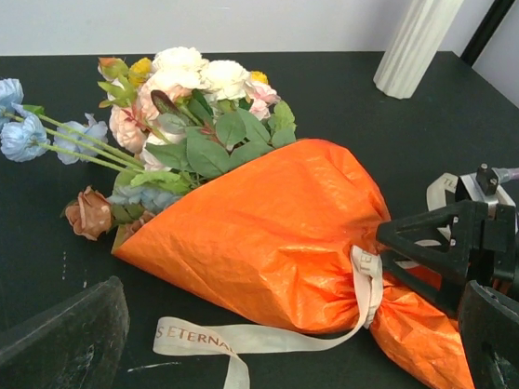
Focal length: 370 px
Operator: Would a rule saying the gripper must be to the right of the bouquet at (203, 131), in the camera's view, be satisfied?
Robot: Yes
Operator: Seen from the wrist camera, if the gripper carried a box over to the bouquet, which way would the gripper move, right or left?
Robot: Left
